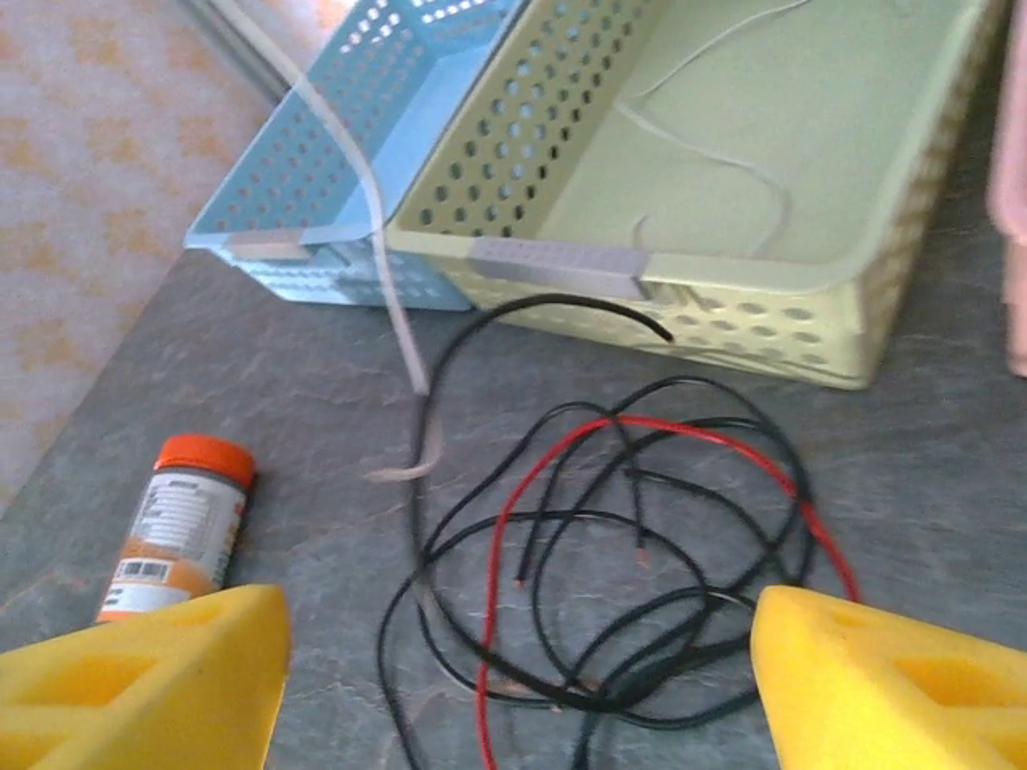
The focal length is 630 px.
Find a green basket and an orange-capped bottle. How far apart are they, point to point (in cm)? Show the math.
Green basket: at (562, 270), depth ~ 21.9 cm
Orange-capped bottle: at (180, 522), depth ~ 32.5 cm
Difference in the image plane ~ 22.2 cm
Depth difference = 32.5 - 21.9 = 10.6 cm
Distance = sqrt(difference in the image plane**2 + depth difference**2) = sqrt(22.2**2 + 10.6**2) = 24.6 cm
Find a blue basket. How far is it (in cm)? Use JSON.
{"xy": [321, 209], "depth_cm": 48.5}
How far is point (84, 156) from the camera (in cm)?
62.8
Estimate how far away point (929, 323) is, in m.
0.229
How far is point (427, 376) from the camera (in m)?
0.349
